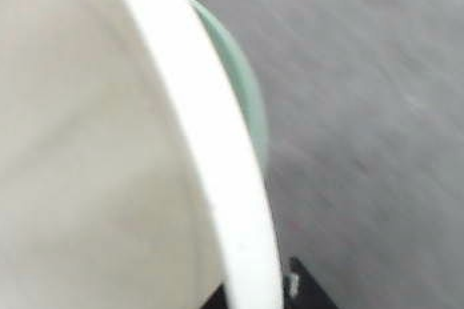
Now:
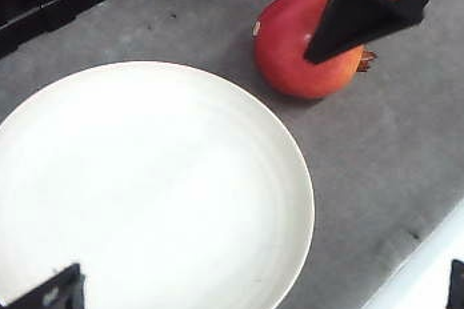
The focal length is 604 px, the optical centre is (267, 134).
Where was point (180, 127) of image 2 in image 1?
out of view
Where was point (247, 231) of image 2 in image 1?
out of view
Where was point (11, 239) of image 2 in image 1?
out of view
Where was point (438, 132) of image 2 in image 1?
out of view
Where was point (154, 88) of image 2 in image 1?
out of view
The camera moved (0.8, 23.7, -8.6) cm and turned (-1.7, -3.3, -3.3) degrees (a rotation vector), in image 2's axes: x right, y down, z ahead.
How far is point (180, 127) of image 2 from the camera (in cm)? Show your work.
Match in image 1: out of view, so can't triangulate
Depth ≈ 42.3 cm
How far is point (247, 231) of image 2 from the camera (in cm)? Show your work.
Match in image 1: out of view, so can't triangulate
Depth ≈ 38.7 cm
